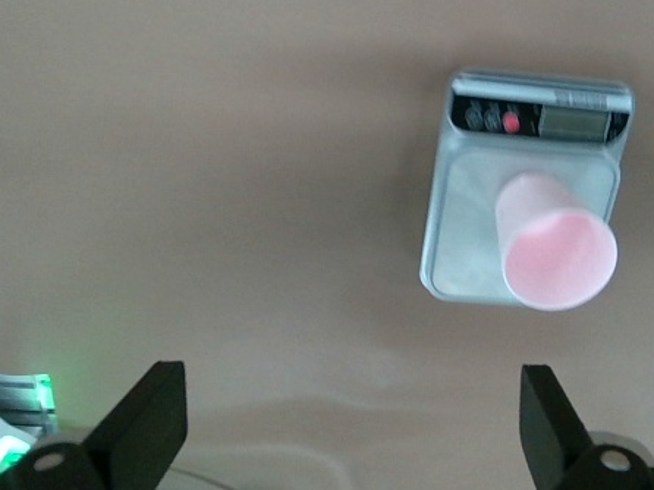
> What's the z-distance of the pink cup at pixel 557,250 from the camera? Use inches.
14.9
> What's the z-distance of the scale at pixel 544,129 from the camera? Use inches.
17.5
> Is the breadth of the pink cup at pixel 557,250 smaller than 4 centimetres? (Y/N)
N
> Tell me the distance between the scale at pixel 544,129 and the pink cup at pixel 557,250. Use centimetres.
10.6
